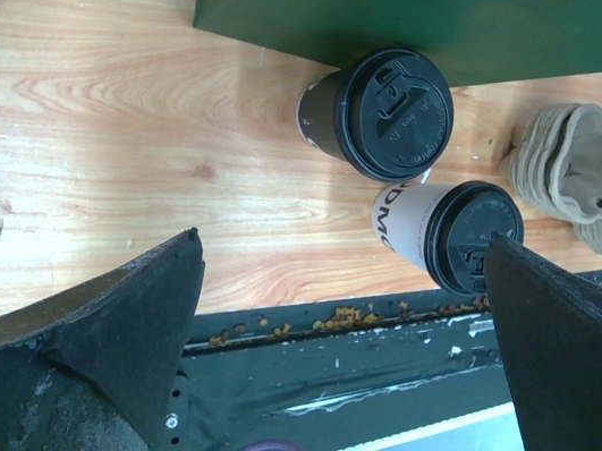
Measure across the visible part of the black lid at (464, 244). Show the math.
Actual span ≈ 8.6 cm
Edge pixels: (437, 282), (503, 190)
Apparent span = √((503 − 437)² + (282 − 190)²) = 113 px
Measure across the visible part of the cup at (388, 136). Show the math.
Actual span ≈ 8.4 cm
Edge pixels: (351, 65), (411, 178)
Apparent span = √((411 − 351)² + (178 − 65)²) = 128 px
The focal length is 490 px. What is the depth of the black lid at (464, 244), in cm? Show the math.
Depth = focal length × actual span / apparent span = 490 × 8.6 / 113 = 37.3 cm
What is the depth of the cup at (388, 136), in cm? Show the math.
Depth = focal length × actual span / apparent span = 490 × 8.4 / 128 = 32.2 cm
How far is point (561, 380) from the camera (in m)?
0.096
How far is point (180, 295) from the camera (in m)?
0.128
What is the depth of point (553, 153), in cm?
45.6
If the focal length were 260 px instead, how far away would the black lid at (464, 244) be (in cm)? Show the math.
Depth = focal length × actual span / apparent span = 260 × 8.6 / 113 = 19.8 cm
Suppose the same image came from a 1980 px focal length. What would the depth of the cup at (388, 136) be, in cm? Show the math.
Depth = focal length × actual span / apparent span = 1980 × 8.4 / 128 = 129.9 cm
